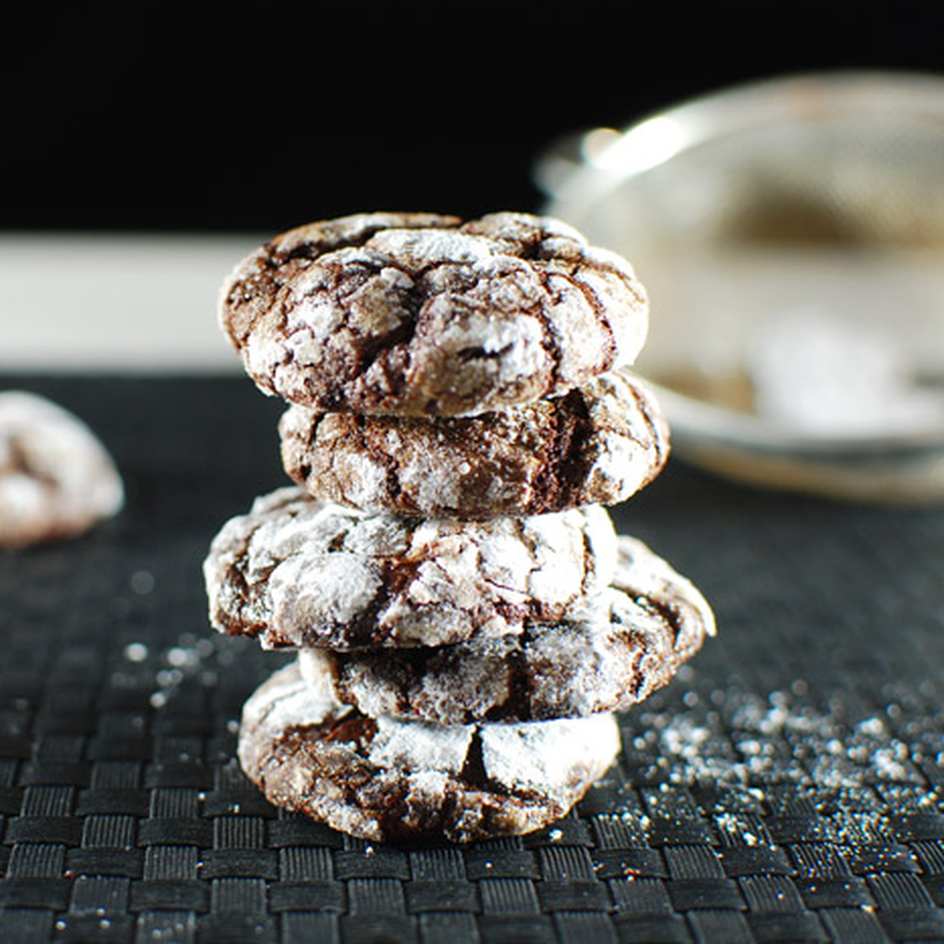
[INFO] the chocolate crinkle cookie at pixel (432, 315) max extent (centimetres): 5.0
